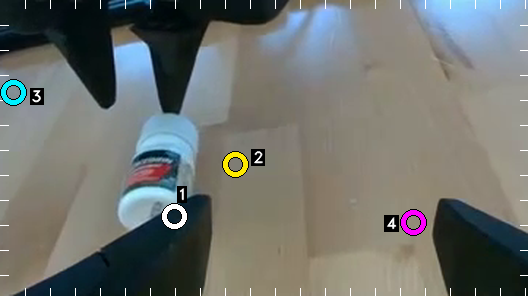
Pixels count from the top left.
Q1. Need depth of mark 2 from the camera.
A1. 30.3 cm

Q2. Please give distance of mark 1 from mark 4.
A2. 17.4 cm

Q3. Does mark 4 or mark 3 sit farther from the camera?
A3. Mark 3

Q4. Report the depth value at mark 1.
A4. 9.1 cm

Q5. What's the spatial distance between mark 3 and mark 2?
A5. 26.2 cm

